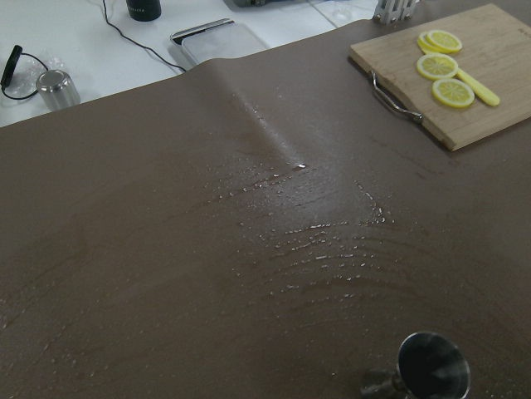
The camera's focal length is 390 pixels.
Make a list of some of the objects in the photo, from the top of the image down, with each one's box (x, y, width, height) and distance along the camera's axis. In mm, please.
1. wooden cutting board: [351, 4, 180, 146]; 614 mm
2. yellow lemon slice: [425, 30, 38, 23]; 607 mm
3. yellow lemon slice: [417, 32, 31, 21]; 607 mm
4. yellow knife: [417, 41, 83, 65]; 543 mm
5. clear plastic bag: [5, 51, 60, 47]; 726 mm
6. yellow lemon slice: [417, 53, 41, 27]; 573 mm
7. silver metal cup: [36, 70, 44, 41]; 637 mm
8. yellow lemon slice: [431, 78, 44, 30]; 541 mm

